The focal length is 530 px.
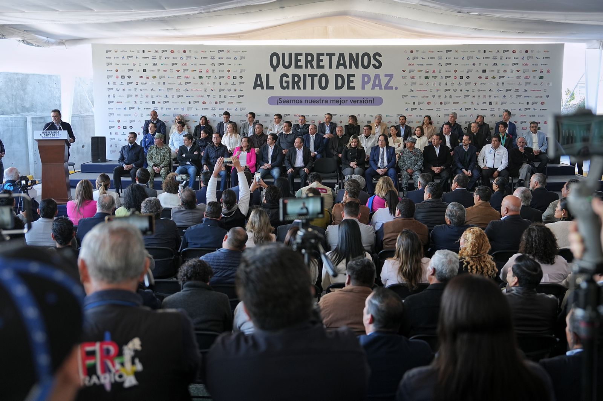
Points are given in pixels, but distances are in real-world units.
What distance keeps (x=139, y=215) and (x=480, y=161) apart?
27.9ft

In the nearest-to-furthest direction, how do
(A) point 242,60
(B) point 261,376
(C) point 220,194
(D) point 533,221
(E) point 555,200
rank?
1. (B) point 261,376
2. (D) point 533,221
3. (E) point 555,200
4. (C) point 220,194
5. (A) point 242,60

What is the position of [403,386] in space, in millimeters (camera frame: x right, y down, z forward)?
(303, 556, 1572)

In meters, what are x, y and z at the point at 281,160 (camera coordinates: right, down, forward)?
(-0.38, -0.75, 9.85)

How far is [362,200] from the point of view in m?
6.74

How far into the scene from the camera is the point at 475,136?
10586mm

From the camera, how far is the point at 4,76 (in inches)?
467

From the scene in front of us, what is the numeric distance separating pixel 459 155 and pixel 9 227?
8.63 m

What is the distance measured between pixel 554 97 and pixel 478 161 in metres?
2.96

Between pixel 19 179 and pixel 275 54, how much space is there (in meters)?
6.15

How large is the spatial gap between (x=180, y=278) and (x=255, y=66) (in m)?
8.99

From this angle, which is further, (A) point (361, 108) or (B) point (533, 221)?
(A) point (361, 108)

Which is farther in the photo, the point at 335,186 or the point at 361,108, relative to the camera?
the point at 361,108

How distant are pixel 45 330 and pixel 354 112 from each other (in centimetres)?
1096

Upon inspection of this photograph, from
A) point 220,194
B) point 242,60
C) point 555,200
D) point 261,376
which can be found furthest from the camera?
point 242,60

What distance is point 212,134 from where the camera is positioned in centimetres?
1066

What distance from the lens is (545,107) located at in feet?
37.0

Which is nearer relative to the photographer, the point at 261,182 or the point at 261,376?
the point at 261,376

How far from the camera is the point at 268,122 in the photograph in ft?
37.8

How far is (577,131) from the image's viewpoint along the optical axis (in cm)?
165

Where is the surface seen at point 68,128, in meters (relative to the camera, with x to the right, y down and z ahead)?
(-4.36, -1.34, 9.84)

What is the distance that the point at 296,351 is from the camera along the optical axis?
1.50 m

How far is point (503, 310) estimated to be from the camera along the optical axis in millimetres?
1454
